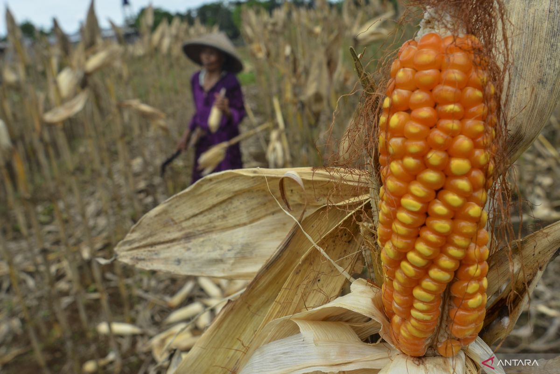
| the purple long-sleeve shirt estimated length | 0.70 m |
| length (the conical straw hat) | 0.40 m |
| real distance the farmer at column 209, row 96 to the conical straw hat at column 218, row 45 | 0.36 m |
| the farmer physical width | 0.36 m |
